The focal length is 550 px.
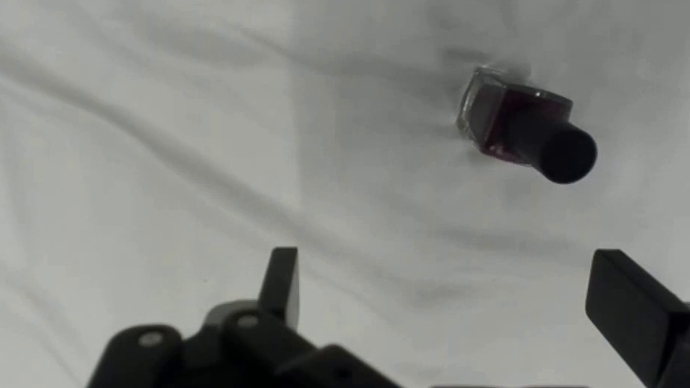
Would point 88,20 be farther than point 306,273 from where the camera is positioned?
No

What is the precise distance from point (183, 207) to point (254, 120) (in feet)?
0.18

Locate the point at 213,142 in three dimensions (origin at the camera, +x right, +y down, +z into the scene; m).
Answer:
(-0.058, -0.023, 0.240)

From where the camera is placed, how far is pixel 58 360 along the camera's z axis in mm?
278

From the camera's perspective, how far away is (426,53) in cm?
22.9

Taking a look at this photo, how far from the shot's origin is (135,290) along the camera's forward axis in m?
0.27

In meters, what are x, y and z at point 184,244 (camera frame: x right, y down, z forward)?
(-0.076, 0.024, 0.257)

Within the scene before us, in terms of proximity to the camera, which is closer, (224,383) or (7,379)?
(224,383)

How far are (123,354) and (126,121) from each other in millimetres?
156

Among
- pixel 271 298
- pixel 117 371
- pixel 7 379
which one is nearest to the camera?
pixel 117 371

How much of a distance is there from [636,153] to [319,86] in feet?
0.48

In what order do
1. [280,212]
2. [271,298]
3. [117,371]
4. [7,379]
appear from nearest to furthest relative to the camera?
[117,371]
[271,298]
[280,212]
[7,379]

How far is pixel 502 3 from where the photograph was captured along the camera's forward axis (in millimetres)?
223

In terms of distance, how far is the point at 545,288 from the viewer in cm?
27.0

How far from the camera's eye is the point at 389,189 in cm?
25.0

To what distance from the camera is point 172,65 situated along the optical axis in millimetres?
228

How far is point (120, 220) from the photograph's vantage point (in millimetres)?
252

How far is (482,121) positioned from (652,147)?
0.10 meters

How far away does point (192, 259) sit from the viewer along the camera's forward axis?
0.26 meters

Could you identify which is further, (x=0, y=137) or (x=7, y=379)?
(x=7, y=379)

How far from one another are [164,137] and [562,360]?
227mm

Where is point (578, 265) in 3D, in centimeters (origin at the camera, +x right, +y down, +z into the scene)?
(11.3, 3.5, 26.7)

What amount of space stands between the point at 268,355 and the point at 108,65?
173 mm
